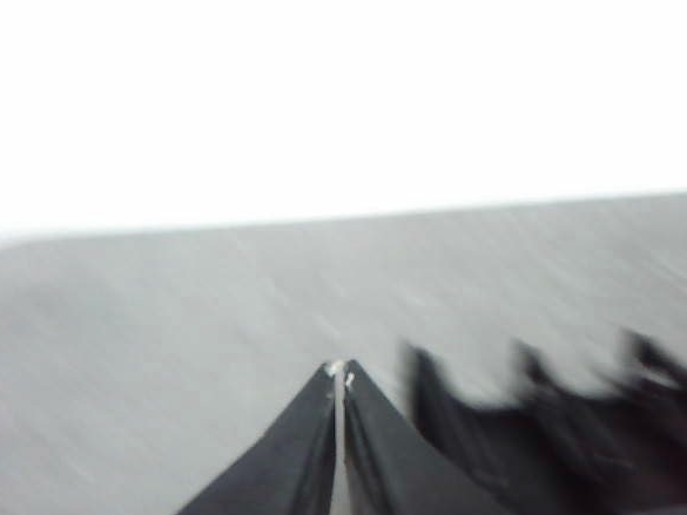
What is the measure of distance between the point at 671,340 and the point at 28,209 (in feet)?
2.451

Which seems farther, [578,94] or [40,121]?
[578,94]

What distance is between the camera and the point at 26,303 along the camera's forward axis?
1.812 feet

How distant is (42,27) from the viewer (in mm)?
590

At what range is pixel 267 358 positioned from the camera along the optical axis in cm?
47.5

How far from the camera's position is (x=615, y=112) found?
0.740 metres

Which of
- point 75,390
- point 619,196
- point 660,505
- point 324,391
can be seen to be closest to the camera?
point 324,391

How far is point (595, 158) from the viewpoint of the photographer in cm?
77.0

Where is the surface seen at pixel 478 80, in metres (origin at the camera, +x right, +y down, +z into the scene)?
(0.175, -0.230, 0.691)

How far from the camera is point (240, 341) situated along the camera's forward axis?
1.625 ft

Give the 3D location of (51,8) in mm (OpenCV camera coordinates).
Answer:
(-321, -274, 582)

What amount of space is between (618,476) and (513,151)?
19.38 inches

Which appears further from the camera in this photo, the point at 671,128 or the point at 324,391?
the point at 671,128

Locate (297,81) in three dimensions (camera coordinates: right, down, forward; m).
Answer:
(-0.057, -0.219, 0.660)

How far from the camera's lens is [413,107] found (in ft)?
2.286

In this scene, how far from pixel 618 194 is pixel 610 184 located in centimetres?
1.8

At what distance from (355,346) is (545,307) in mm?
203

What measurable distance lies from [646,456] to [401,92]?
48.9 centimetres

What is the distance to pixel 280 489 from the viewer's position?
0.075 metres

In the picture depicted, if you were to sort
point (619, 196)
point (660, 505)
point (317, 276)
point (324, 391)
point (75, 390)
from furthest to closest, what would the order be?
point (619, 196)
point (317, 276)
point (75, 390)
point (660, 505)
point (324, 391)

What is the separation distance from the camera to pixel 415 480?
0.076 m

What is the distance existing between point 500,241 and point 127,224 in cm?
48.6

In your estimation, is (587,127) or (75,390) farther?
(587,127)
